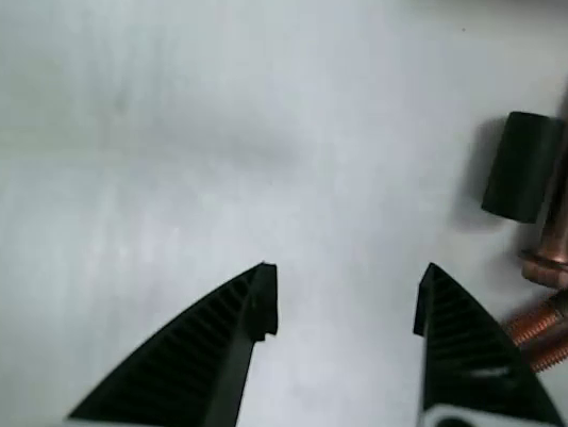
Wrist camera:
Does the point at [410, 293] appear closer to the camera than the sleeve seen at [523, 166] in this picture?
No.
From the camera, how far is the point at [441, 164] in millimeters?
171
Not the pixel distance, the real one: how far is the point at [410, 293] from the sleeve seen at [523, 166] in millimeters?
60
How far from the point at [63, 363] is the point at [441, 164] in millimeters?
164
is the camera less than 97 millimeters away from the point at [552, 51]
No.
In this picture, how far from the camera is the point at [51, 72] in millimeters?
174
